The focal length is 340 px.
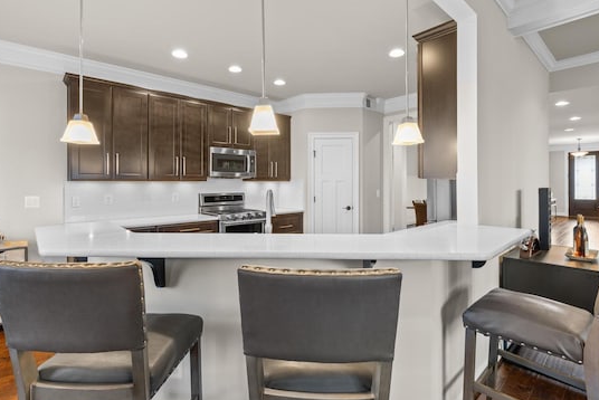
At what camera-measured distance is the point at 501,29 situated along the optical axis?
8.20ft

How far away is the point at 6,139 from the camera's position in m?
3.16

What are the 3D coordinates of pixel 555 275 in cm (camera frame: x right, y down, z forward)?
(163, 48, 226)

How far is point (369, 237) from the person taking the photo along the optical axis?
65.2 inches

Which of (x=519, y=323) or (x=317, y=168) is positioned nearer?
(x=519, y=323)

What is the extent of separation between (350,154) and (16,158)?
4.12 m

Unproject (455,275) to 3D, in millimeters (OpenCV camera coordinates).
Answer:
(807, 388, 1826)

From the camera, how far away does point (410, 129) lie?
2.28 metres

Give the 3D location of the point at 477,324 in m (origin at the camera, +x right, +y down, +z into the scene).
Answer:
(0.79, 0.55, 1.57)

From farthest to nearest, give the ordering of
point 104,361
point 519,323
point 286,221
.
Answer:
point 286,221 > point 519,323 > point 104,361

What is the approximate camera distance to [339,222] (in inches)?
210

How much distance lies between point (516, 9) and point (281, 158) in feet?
11.4

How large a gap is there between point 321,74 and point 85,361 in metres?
3.82

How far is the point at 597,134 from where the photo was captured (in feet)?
31.8

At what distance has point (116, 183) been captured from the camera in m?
3.93

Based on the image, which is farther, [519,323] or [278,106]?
[278,106]

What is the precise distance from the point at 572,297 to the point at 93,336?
261 centimetres

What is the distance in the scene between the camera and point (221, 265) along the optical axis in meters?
1.64

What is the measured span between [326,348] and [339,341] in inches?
1.6

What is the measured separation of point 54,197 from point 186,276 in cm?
271

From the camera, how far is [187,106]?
4.21m

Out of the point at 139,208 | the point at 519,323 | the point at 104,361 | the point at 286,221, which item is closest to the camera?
the point at 104,361

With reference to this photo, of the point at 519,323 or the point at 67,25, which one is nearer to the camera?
the point at 519,323
